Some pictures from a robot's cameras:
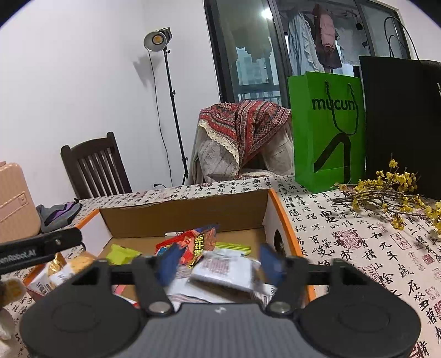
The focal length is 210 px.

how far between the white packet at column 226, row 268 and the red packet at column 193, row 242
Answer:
12.8 centimetres
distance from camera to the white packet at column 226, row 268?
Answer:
13.1 centimetres
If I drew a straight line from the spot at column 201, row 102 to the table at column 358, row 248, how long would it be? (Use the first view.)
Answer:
165.5 centimetres
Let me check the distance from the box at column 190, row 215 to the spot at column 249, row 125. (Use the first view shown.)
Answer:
74.5 centimetres
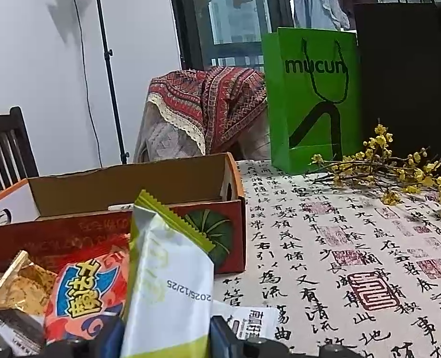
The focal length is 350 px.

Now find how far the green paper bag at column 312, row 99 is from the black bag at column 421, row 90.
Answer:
20.3 centimetres
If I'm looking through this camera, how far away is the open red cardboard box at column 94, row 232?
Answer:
29.7 centimetres
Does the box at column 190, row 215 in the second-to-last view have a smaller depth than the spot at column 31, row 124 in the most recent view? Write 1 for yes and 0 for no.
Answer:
1
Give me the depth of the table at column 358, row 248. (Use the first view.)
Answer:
24.3 centimetres
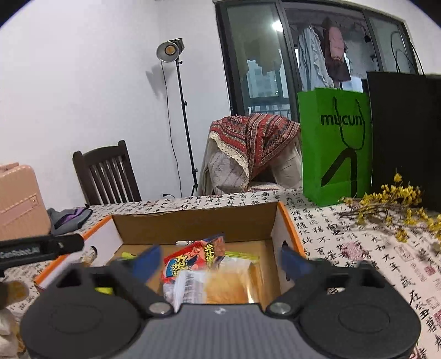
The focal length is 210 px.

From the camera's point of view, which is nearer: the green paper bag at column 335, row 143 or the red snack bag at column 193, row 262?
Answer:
the red snack bag
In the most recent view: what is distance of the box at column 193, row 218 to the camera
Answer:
34.8 centimetres
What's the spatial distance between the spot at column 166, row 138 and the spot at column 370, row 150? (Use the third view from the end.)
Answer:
155.0 centimetres
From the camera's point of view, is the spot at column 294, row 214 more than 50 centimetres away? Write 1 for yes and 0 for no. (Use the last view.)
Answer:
0
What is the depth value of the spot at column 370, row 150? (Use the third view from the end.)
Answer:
37.7 centimetres
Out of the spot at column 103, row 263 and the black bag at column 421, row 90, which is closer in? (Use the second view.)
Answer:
the spot at column 103, row 263
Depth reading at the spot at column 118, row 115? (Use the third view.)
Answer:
107.7 centimetres
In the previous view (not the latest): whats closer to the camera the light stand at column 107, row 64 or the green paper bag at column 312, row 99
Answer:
the green paper bag
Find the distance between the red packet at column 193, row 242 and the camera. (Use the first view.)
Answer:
25.3 centimetres
